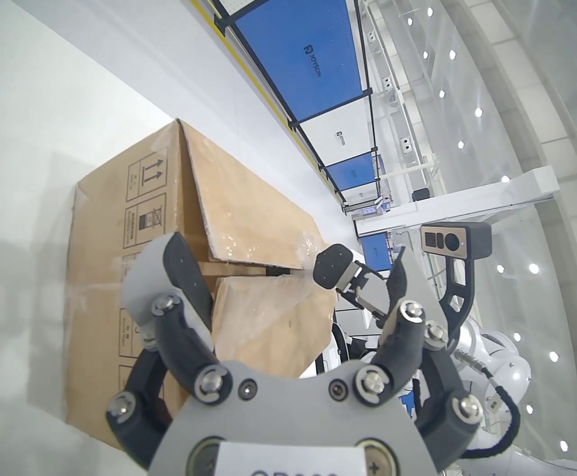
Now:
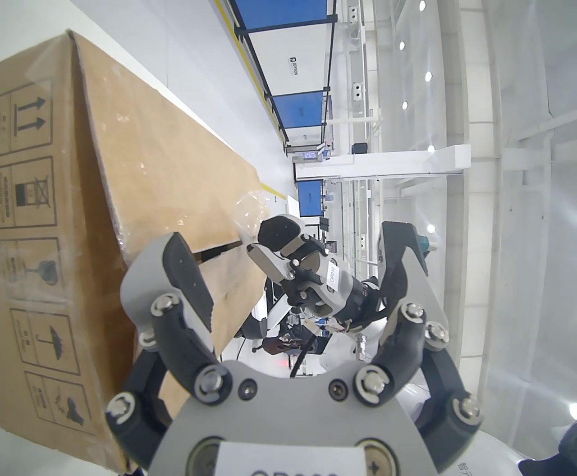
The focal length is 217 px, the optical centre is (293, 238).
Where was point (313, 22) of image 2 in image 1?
[351, 100]
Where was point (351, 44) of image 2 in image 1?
[391, 108]
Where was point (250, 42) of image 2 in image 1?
[302, 129]
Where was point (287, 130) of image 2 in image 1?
[343, 191]
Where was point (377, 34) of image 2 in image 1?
[414, 91]
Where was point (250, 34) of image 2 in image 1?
[301, 124]
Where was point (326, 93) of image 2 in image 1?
[375, 152]
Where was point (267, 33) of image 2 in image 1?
[314, 119]
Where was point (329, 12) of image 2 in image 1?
[364, 88]
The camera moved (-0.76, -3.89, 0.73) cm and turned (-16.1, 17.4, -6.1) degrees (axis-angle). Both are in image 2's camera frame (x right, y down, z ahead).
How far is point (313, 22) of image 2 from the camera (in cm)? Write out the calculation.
Same point in image 1: (351, 100)
Lens distortion: too large to triangulate
Depth ≈ 226.0 cm
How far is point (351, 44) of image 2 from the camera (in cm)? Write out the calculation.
Same point in image 1: (391, 108)
Lens distortion: too large to triangulate
Depth ≈ 594.6 cm
